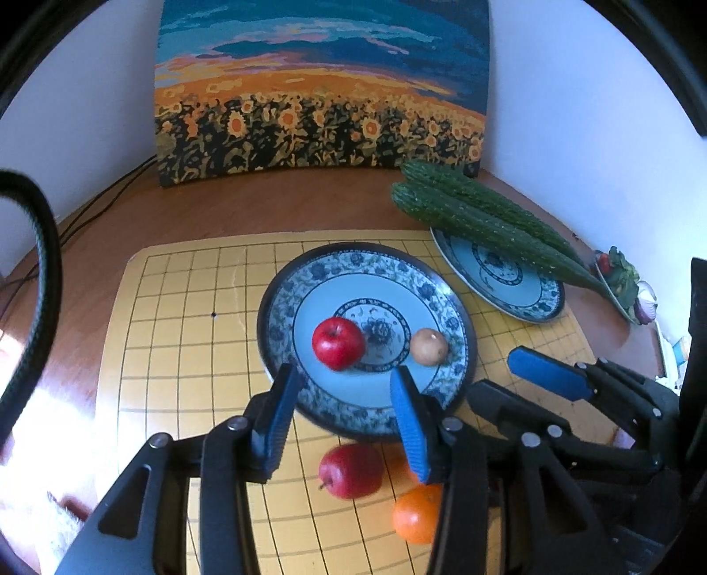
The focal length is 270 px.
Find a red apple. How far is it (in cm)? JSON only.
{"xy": [337, 338], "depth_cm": 14.2}
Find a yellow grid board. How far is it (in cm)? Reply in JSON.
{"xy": [180, 366], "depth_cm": 14.7}
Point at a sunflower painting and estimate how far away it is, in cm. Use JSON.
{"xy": [276, 82], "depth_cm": 23.3}
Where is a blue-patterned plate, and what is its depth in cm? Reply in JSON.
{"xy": [514, 288], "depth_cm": 23.0}
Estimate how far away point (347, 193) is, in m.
0.291
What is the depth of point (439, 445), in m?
0.070
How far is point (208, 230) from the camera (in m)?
0.226
